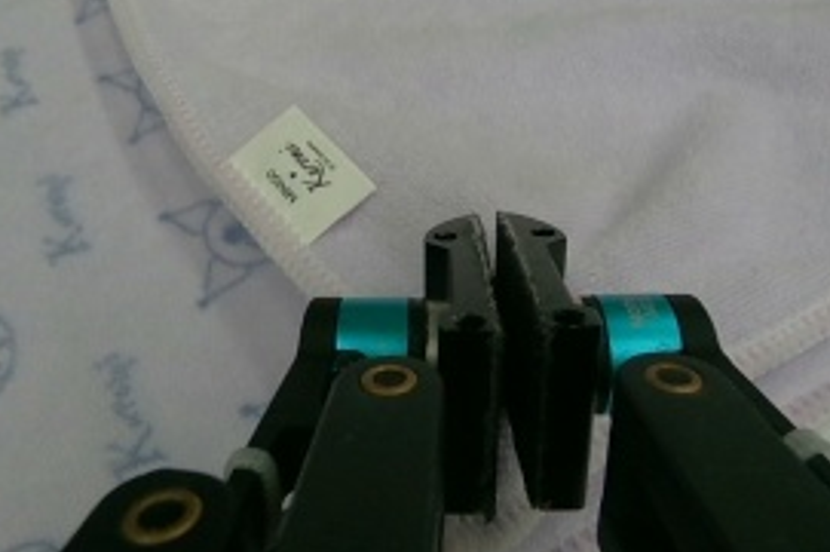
Q1. What's the grasp width for the label?
A1. 0.022 meters

Q2. Camera distance of the label?
A: 0.300 meters
B: 0.084 meters
C: 0.159 meters
A2. C

